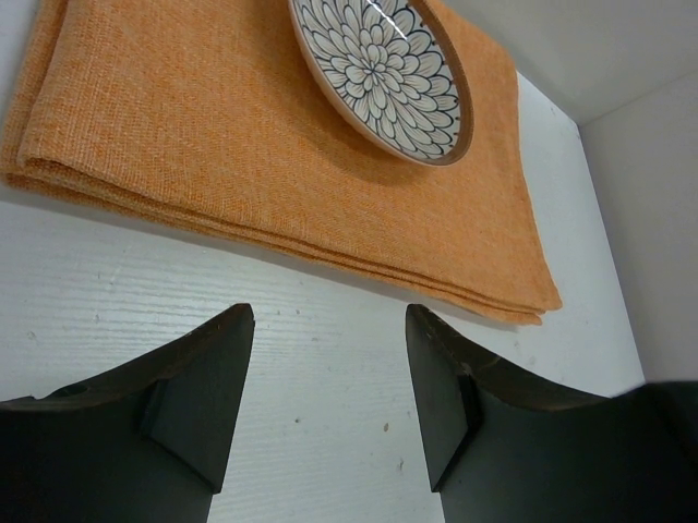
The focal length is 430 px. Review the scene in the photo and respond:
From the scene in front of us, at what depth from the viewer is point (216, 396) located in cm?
10.6

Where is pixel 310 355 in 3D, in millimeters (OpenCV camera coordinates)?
(-25, 53, 258)

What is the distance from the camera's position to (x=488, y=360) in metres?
0.09

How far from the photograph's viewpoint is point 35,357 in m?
0.17

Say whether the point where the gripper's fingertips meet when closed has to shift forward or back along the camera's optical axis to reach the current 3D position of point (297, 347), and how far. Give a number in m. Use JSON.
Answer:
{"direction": "forward", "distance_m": 0.104}

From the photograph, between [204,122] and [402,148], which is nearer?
[204,122]

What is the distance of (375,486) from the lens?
10.31 inches

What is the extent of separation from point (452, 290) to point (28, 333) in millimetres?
268

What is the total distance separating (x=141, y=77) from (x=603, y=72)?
2.448 ft

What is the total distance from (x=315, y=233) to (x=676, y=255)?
0.69 meters

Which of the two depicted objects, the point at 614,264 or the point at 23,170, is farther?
the point at 614,264

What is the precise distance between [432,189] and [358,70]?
11.7 centimetres

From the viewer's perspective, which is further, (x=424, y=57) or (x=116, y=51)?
(x=424, y=57)

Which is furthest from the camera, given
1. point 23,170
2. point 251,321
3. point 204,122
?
point 204,122

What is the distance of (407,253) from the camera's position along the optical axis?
0.31 metres

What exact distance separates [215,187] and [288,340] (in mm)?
96

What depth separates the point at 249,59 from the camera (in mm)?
279

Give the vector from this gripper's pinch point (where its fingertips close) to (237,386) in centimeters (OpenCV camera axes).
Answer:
(-2.8, 1.9, -2.2)

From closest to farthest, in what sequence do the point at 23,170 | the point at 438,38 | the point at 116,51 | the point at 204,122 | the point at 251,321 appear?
the point at 251,321 < the point at 23,170 < the point at 116,51 < the point at 204,122 < the point at 438,38

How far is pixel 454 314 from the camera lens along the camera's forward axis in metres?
0.37

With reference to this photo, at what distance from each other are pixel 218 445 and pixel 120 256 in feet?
0.43

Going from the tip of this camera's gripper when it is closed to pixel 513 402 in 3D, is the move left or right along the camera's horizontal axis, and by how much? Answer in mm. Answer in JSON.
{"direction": "right", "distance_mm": 30}

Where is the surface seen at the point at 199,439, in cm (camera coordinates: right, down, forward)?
(-3.4, 3.8, 9.4)

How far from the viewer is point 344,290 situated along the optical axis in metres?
0.29

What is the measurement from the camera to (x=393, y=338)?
30.8cm

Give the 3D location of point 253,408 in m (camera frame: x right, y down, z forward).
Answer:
(-0.052, 0.074, 0.225)

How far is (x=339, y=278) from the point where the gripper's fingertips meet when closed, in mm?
142
